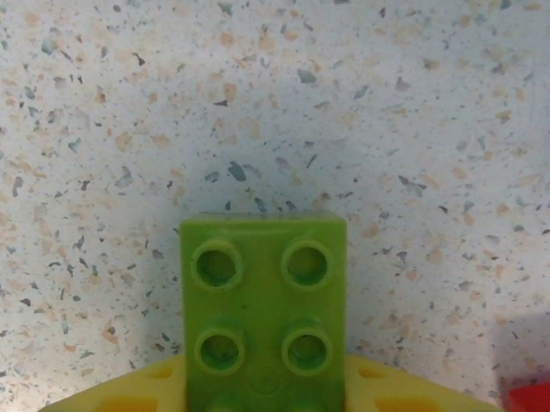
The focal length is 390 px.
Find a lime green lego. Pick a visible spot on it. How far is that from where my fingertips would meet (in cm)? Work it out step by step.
Where the fingertips would meet: at (266, 374), depth ≈ 9.3 cm
Lime green lego: at (264, 276), depth ≈ 7.1 cm
Ahead = object depth - fingertip depth = 7.1 - 9.3 = -2.2 cm
Right of the fingertips ≈ -0.1 cm
Down from the fingertips ≈ -2.6 cm
Distance = √(ahead² + right² + down²) = √((-2.2)² + (-0.1)² + (-2.6)²) = 3.4 cm
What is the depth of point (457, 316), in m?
0.092
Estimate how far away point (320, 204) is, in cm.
9.0
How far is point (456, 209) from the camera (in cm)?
8.9
